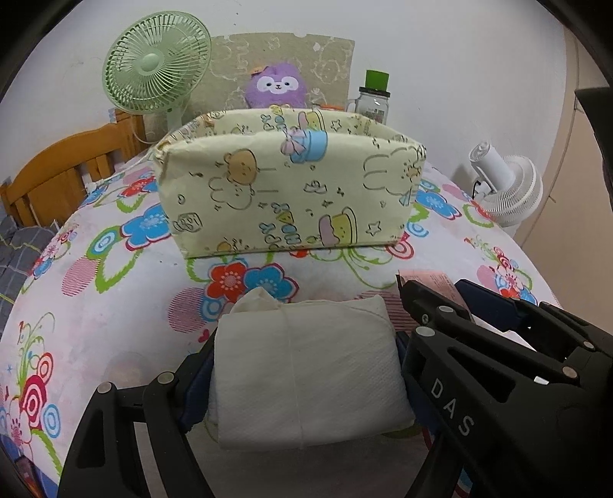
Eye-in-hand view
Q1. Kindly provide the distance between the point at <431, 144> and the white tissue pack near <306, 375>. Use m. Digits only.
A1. 0.798

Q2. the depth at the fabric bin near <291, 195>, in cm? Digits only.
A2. 15.2

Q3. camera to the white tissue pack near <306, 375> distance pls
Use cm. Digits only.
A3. 8.1

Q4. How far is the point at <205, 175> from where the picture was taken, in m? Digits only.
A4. 0.130

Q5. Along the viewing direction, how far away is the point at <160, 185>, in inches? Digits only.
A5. 5.0

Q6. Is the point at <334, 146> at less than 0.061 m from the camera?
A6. No.

